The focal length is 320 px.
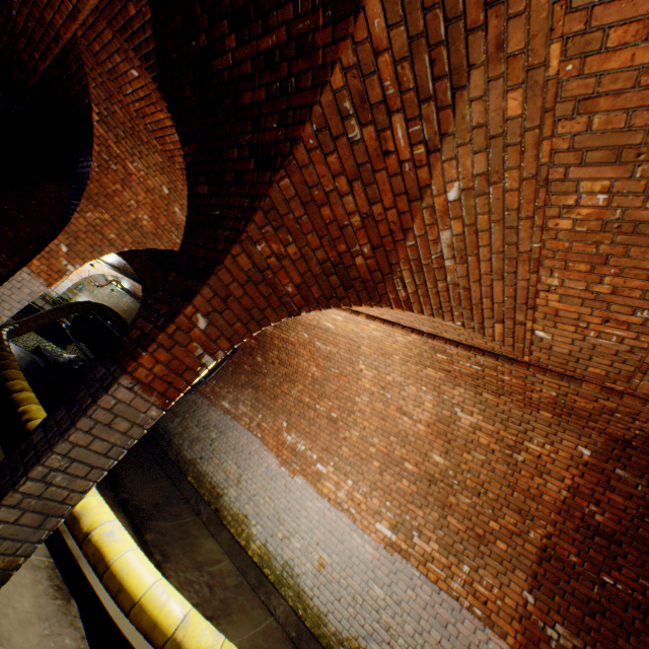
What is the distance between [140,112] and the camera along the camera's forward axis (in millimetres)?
4391

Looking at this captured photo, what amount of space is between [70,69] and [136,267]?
7.40 metres

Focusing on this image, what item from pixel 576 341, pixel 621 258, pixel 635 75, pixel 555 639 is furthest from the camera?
pixel 555 639

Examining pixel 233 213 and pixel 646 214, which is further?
pixel 233 213

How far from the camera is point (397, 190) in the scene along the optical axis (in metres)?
2.39

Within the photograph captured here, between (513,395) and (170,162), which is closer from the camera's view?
(513,395)

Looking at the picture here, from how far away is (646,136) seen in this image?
165 cm

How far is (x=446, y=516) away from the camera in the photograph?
16.9ft

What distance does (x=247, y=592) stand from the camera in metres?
5.42

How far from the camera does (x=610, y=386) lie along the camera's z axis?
314cm

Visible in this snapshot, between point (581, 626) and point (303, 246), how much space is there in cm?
562

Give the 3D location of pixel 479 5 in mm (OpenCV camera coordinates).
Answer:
(754, -1555, 1582)

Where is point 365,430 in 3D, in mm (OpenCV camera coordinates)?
(804, 2075, 6355)

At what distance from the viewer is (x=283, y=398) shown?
7.81m

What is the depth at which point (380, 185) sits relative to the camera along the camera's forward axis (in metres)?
2.37

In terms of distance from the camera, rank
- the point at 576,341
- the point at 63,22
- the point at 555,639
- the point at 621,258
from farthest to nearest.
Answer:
the point at 555,639 > the point at 63,22 > the point at 576,341 > the point at 621,258

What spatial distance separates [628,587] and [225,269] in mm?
5828

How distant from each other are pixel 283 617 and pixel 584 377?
18.4 feet

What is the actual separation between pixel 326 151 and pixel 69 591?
5048mm

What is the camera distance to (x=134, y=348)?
2465 millimetres

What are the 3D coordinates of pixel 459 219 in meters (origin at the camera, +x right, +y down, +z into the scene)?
(1.04, -0.81, 2.50)

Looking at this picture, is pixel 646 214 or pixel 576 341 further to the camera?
pixel 576 341

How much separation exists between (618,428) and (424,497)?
3.06m
